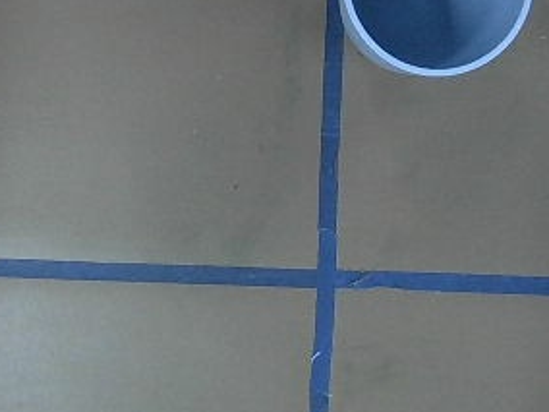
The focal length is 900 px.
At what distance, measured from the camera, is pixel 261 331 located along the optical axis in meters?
0.477

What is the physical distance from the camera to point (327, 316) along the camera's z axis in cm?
47.6

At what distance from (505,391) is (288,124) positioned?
0.602 ft

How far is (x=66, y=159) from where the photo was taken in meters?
0.468

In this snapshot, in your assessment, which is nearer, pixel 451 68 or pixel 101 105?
pixel 451 68

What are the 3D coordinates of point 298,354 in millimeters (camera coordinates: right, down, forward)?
(13, 79, 478)

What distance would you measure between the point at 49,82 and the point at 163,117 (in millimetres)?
61

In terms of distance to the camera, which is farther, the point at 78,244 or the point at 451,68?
the point at 78,244

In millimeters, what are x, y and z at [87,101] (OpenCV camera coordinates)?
(-96, -54, 466)

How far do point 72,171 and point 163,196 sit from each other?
0.049 meters

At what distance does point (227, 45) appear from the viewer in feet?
1.522

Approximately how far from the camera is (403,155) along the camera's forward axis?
1.542 ft

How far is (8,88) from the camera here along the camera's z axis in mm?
465

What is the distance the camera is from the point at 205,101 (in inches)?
18.36

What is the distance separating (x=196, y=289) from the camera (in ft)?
1.556

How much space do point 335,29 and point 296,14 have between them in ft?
0.071

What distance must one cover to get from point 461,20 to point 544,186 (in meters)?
0.100

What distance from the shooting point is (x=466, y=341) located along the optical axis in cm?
47.8

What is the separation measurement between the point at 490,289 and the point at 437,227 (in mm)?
43

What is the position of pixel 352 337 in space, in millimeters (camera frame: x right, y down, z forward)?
(42, 70, 477)
